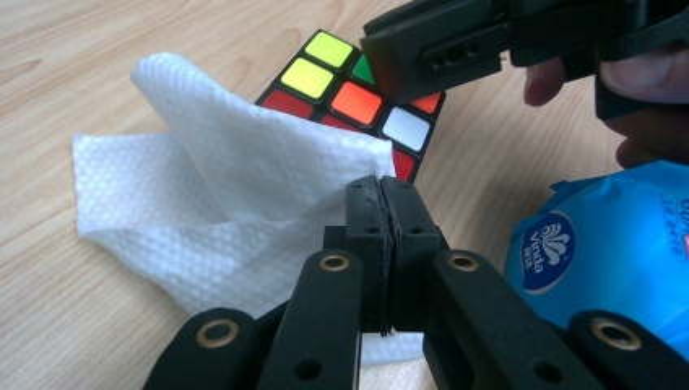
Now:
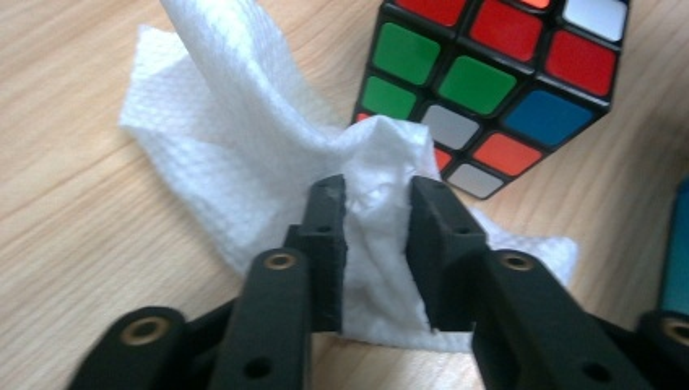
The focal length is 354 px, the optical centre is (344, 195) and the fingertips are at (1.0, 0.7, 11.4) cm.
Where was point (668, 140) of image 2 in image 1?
[504, 202]
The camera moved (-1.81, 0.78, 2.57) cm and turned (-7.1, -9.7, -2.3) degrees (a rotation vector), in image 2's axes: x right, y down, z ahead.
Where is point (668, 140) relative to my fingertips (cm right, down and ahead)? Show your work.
Same point in image 1: (504, 202)
Lens distortion: small
Corrected for the turn = (504, 202) rotated by (7.1, 9.7, 2.3) degrees = (584, 165)
Parallax in x = 584 - 668 = -84 px
Pixels from centre = 584 - 344 = 240 px
Depth = (focal length * move right - pixels from centre * move ahead) / parallax = (354 * (-1.81) - 240 * 2.57) / (-84) = (-640.74 - 616.8) / (-84) = -1257.54 / (-84) = 15.0 cm
Right of the camera: about 13.9 cm
Down from the camera: about -2.4 cm
Offset = (right, down, depth) - fingertips = (13.9, -2.4, 15.0) - (1.0, 0.7, 11.4) = (12.9, -3.1, 3.6) cm
Would closing now pinch that exact spot? no
